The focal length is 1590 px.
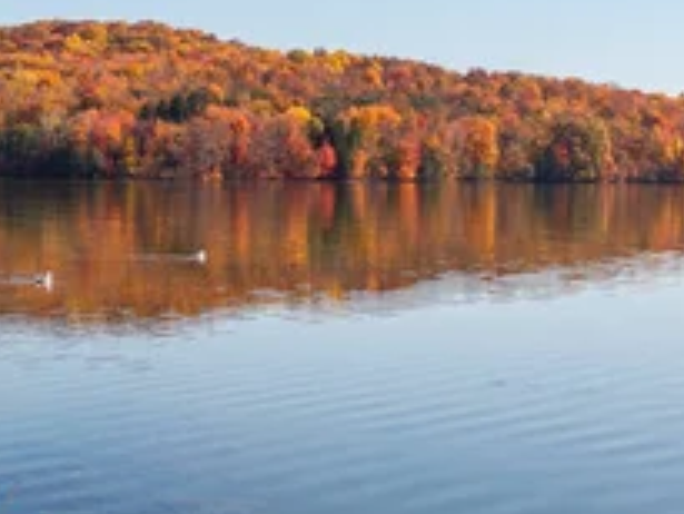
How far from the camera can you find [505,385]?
22100 millimetres

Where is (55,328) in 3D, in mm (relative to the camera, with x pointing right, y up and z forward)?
(-4929, -1225, 26983)

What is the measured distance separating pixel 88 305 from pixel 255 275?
327 inches

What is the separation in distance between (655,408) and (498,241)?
3458 cm

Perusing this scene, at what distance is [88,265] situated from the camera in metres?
40.8

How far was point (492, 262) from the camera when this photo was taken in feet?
148

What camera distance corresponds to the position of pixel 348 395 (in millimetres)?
20927

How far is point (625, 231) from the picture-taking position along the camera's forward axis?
64.4m

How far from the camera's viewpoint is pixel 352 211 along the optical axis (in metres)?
76.9

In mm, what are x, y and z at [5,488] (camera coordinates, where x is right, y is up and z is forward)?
(-3252, -2238, 15046)

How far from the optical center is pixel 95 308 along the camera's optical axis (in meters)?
30.2

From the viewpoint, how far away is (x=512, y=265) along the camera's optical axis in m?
43.9

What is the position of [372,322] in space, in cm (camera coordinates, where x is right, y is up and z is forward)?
(53, -119, 2897)

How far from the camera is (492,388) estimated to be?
857 inches

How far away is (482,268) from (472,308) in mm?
10738

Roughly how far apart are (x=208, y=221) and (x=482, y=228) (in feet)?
35.9
